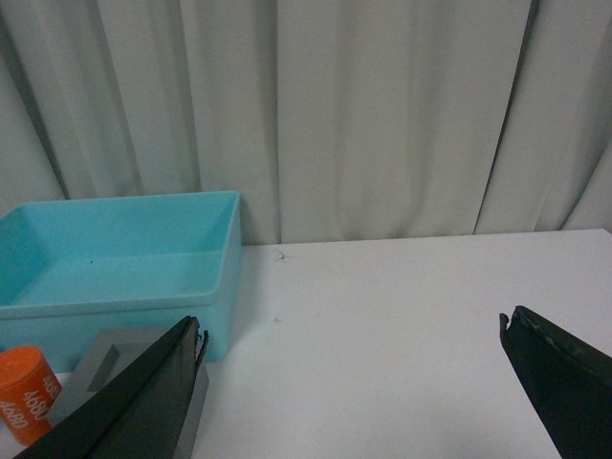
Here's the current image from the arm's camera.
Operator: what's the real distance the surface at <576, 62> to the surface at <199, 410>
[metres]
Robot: About 0.587 metres apart.
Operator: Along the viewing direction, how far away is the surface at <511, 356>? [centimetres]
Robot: Somewhere near 10.2 centimetres.
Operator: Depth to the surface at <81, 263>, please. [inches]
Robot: 22.8 inches from the camera.
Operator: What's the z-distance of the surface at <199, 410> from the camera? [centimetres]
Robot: 36.1 centimetres or so.
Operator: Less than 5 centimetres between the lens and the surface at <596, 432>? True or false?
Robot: False.
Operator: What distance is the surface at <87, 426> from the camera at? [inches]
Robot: It's roughly 2.5 inches from the lens.
